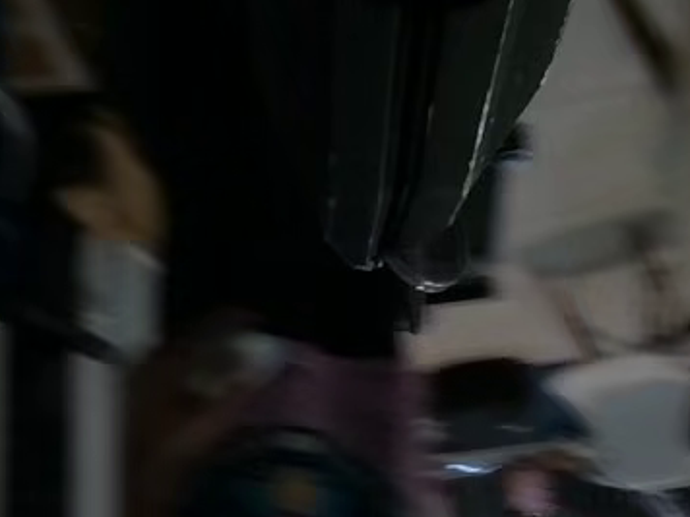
Operator: Looking at this photo, what's the depth of the spot at (62, 326)?
Robot: 103.4 centimetres.
Operator: Estimate how far the spot at (62, 326) lies from the spot at (493, 119) in the physical scene.
Robot: 104.2 centimetres.
Operator: Depth reading at the spot at (553, 24)?
Robot: 7.5 centimetres.
Operator: Estimate, in the real 3D scene, the distance from the spot at (55, 215) to the spot at (394, 62).
Robot: 97.3 centimetres.
Operator: Range to the spot at (495, 70)?
Robot: 7.2 centimetres.
